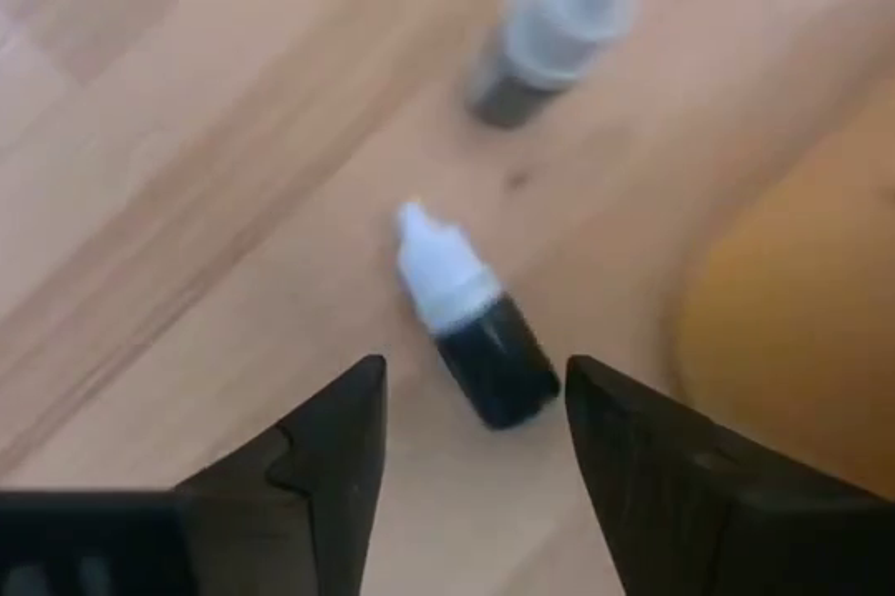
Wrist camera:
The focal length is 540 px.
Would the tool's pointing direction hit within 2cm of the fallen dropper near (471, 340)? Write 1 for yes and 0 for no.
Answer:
1
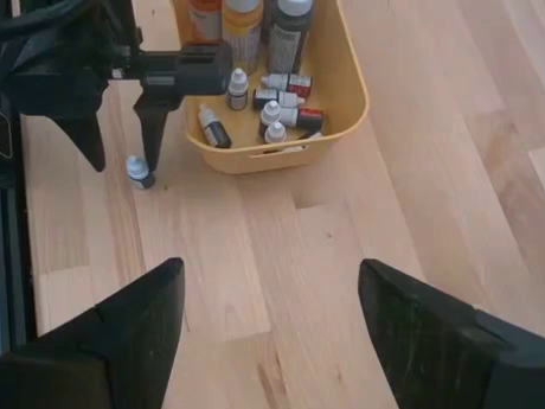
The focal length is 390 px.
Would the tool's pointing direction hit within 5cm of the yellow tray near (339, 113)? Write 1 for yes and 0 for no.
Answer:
0
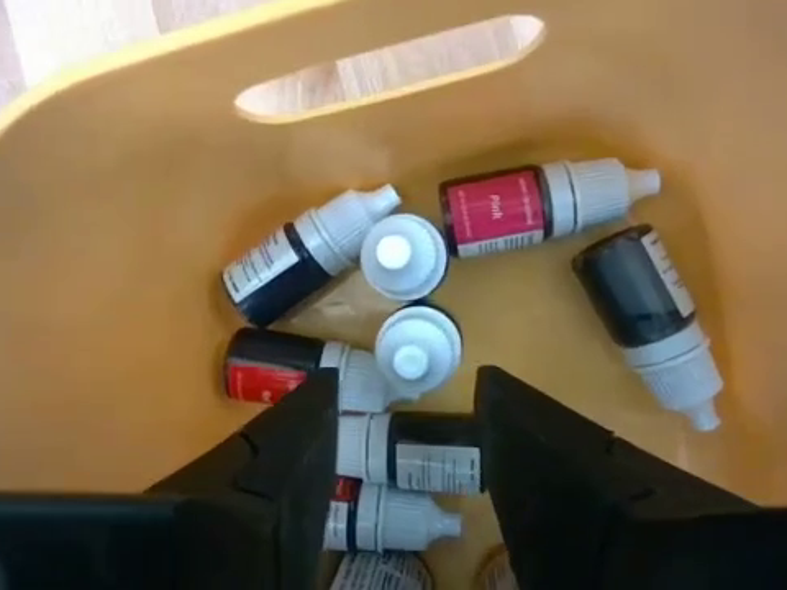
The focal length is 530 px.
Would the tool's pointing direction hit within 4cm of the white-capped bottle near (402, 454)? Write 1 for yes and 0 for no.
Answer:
1
